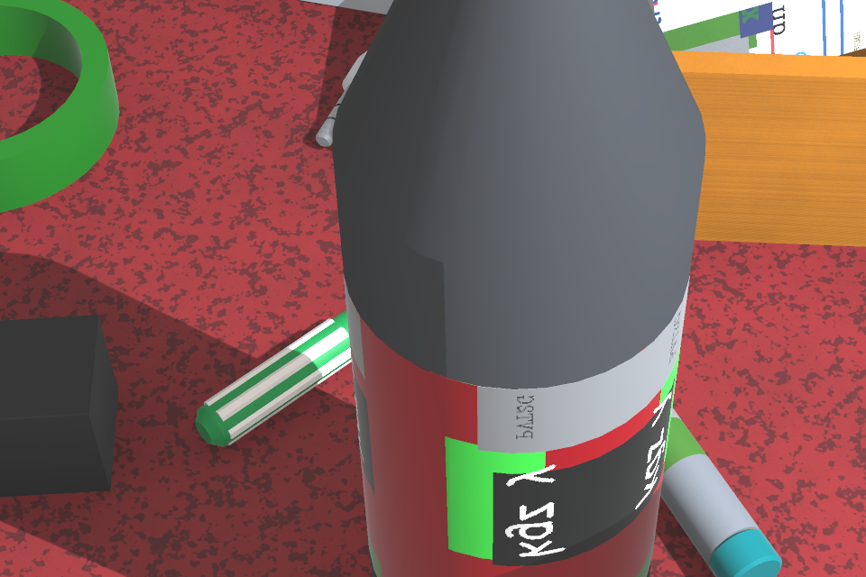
So how far away from us is the point at column 760, row 444 in this picture (centimetres)? Answer: 52.4 cm
Pick the farther one: the screwdriver at pixel column 275, row 383 or the point at column 47, row 35. Answer: the point at column 47, row 35
Does the point at column 828, row 122 fall at a range of less than 90 cm from the camera? Reply YES or NO. Answer: YES
does the point at column 845, row 67 sit further than 70 cm away from the lens
Reply YES or NO. Answer: NO
The point at column 824, row 162 or the point at column 368, row 22: which one is nearer the camera? Answer: the point at column 824, row 162
Estimate the distance that separates the point at column 59, row 89 and the point at column 368, row 22. (in centimetres) Answer: 12.0 cm
Range to the point at column 59, row 89 (centimetres)? Answer: 63.9 cm
